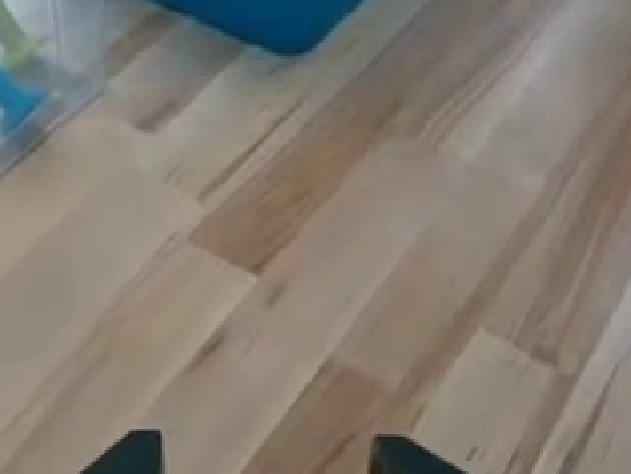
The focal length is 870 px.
Query: From this vantage point, how far off is the surface at column 515, row 33?
Result: 53 centimetres
Query: For this image, is the surface at column 584, row 243 less than 60 centimetres away from the camera? Reply YES or NO.
Result: YES
Query: what is distance between the surface at column 584, row 243 and the surface at column 155, row 67
Result: 23 centimetres
Query: How far away from the viewer does the surface at column 219, row 38 sit?
Result: 49 centimetres
